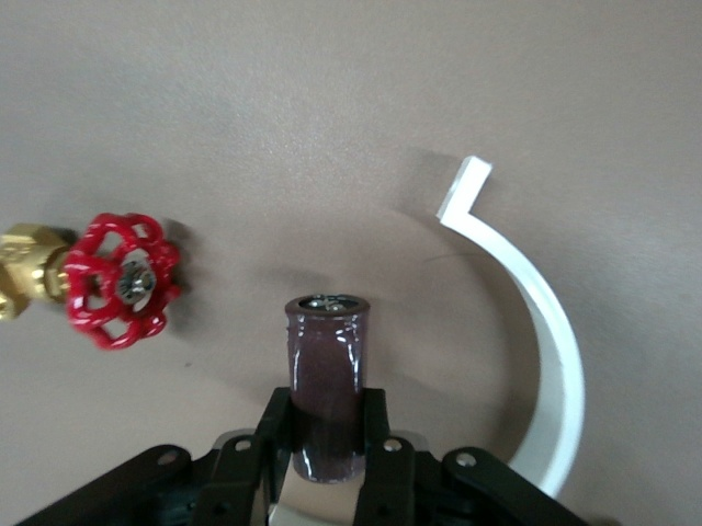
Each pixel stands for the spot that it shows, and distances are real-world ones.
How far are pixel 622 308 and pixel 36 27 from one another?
0.863 ft

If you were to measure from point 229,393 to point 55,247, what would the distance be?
0.303 feet

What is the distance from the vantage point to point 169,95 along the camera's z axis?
6.75 inches

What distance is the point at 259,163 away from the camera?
0.568 feet

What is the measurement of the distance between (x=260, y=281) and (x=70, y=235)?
0.086 meters

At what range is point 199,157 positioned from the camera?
174mm

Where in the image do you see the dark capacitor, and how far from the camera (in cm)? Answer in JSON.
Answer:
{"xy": [326, 382], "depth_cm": 14.0}

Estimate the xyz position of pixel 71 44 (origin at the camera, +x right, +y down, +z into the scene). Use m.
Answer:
(-0.115, -0.091, 0.171)

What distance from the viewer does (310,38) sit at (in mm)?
164

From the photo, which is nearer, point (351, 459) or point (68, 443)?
point (351, 459)

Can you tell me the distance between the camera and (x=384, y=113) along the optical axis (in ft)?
0.545

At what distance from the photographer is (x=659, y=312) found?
0.170m

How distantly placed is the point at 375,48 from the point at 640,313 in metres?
0.149

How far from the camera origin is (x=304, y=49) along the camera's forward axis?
0.165m

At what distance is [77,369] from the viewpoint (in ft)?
0.640

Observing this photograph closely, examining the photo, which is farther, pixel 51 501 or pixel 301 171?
pixel 51 501

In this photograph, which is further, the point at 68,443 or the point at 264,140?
the point at 68,443

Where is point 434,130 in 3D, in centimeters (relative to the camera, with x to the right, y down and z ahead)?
(3.1, -5.3, 16.6)
